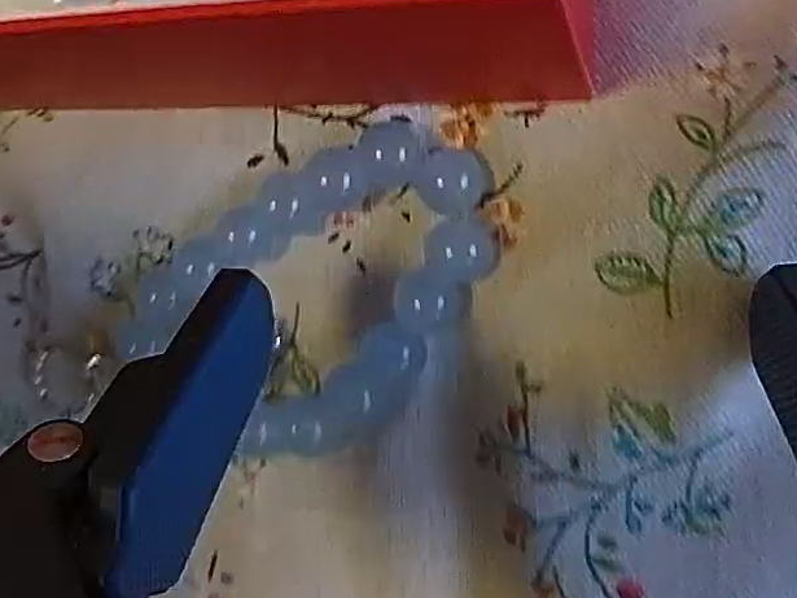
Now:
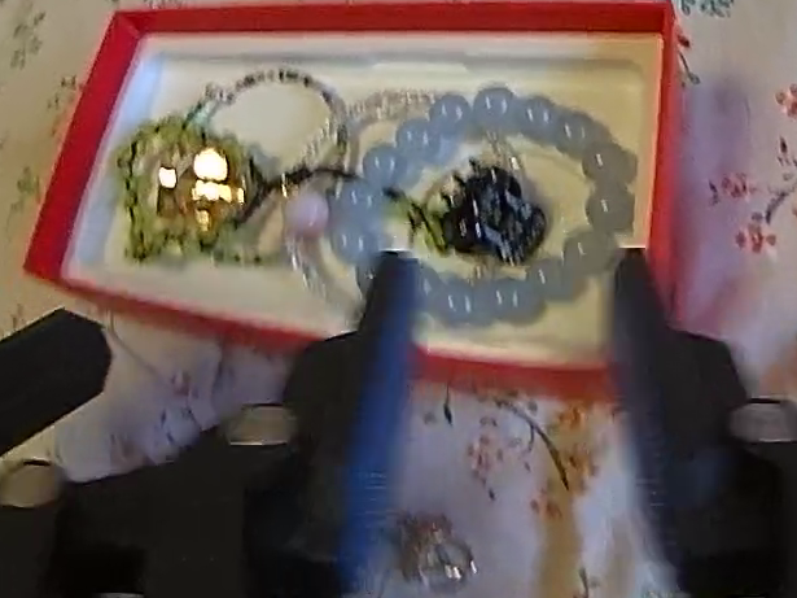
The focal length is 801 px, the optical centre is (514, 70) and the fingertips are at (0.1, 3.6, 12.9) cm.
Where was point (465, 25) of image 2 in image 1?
out of view
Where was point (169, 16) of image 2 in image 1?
out of view
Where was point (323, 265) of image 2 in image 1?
out of view
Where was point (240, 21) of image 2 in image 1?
out of view
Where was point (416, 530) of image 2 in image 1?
[270, 366]
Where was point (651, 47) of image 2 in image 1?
out of view
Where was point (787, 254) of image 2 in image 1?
out of view
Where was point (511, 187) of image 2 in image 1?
out of view
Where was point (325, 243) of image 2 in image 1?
out of view
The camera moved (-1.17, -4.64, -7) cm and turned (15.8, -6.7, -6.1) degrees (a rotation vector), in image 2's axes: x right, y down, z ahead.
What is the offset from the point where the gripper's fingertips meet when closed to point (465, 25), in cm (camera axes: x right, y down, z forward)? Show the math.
In image 1: out of view, so can't triangulate
Depth ≈ 21.5 cm
Right of the camera = (x - centre x) * depth / focal length = (465 - 514) * 21.5 / 801 = -1.3 cm
Down from the camera = (y - centre y) * depth / focal length = (25 - 70) * 21.5 / 801 = -1.2 cm
From the fingertips = (right, down, depth) - fingertips = (-1.3, -1.2, 21.5) - (0.1, 3.6, 12.9) = (-1.4, -4.8, 8.6) cm
Between the fingers? no
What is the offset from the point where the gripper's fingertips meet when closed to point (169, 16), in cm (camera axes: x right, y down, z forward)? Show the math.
In image 1: out of view, so can't triangulate
Depth ≈ 23.8 cm
Right of the camera ≈ -11.0 cm
Down from the camera ≈ -1.7 cm
From the fingertips = (right, down, depth) - fingertips = (-11.0, -1.7, 23.8) - (0.1, 3.6, 12.9) = (-11.1, -5.3, 10.9) cm
Between the fingers? no
